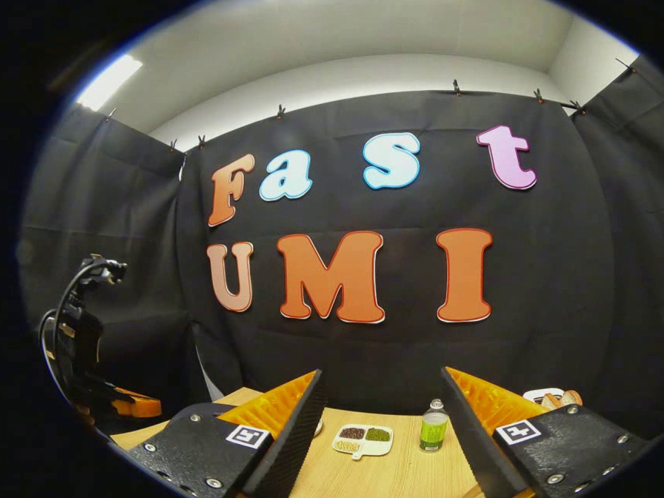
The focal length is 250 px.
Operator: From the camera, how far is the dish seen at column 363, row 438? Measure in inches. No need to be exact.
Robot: about 19 in
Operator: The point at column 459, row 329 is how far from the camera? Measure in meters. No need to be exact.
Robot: about 0.60 m
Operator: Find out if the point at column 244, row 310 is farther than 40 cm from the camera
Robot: yep
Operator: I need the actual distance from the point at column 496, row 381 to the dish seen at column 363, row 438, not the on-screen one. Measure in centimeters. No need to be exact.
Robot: about 45 cm
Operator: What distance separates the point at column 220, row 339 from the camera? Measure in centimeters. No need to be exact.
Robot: about 92 cm
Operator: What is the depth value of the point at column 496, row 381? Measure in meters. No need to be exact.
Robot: about 0.52 m
